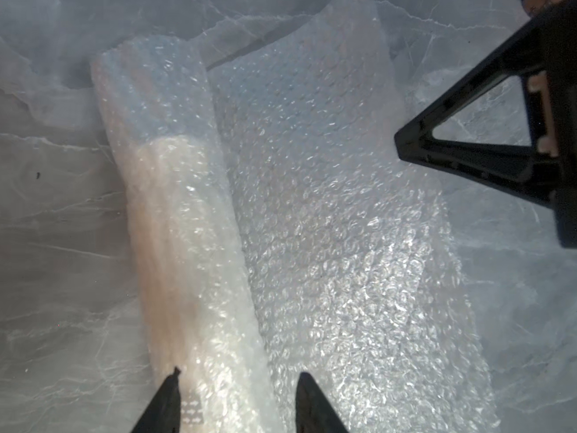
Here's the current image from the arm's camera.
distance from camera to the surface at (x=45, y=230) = 18.5 cm
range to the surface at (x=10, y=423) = 16.2 cm
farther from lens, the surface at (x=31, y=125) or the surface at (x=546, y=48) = The surface at (x=31, y=125)
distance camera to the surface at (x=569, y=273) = 28.4 cm
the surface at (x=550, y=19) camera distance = 12.5 cm
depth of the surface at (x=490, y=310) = 26.0 cm
